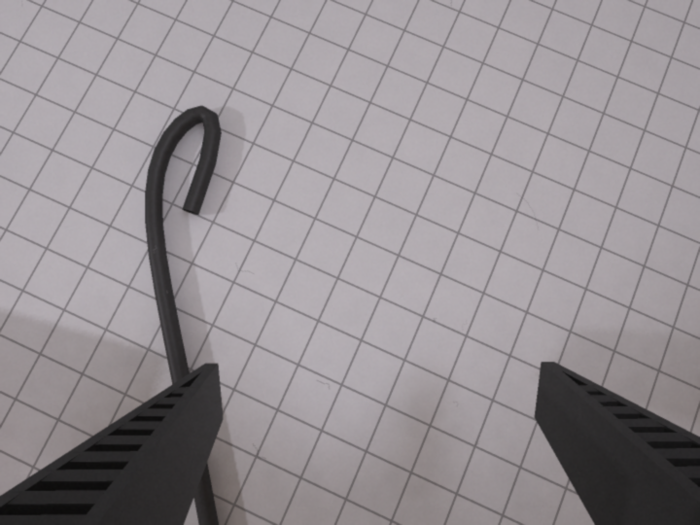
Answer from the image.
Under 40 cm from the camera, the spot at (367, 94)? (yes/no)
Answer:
Yes
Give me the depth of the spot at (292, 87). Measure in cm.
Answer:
19.4 cm
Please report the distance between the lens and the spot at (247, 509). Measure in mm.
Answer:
169 mm
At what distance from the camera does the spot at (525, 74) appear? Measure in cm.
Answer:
19.7 cm
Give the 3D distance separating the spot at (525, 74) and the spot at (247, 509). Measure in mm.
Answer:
214 mm
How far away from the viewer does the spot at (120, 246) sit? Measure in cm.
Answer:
18.3 cm
